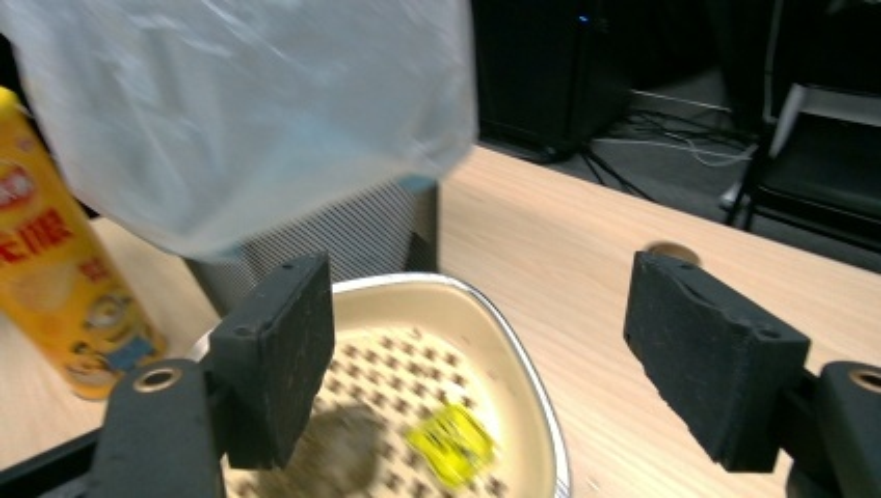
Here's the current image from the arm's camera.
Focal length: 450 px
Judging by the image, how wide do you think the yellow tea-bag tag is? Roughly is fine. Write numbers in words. Three centimetres.
